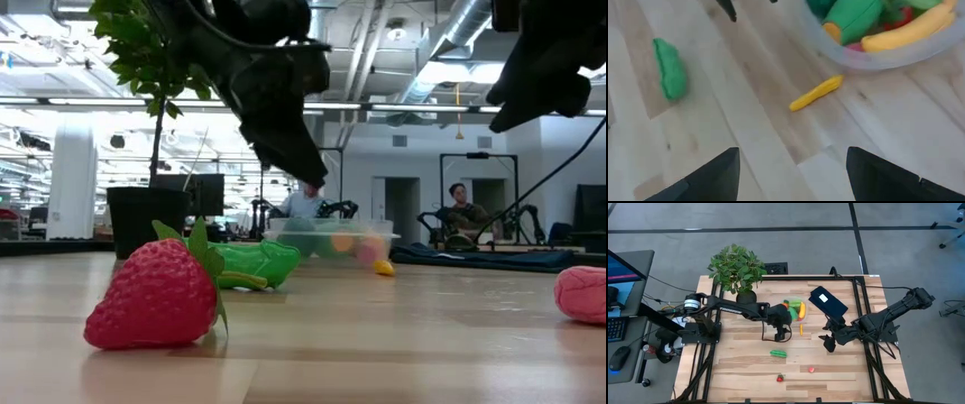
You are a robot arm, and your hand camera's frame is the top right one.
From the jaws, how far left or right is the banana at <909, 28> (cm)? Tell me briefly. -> Approximately 13.0 cm right.
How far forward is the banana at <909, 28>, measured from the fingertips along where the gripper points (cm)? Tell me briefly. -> 16.6 cm forward.
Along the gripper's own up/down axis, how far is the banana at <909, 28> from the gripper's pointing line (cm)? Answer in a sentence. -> Go 5.1 cm up.
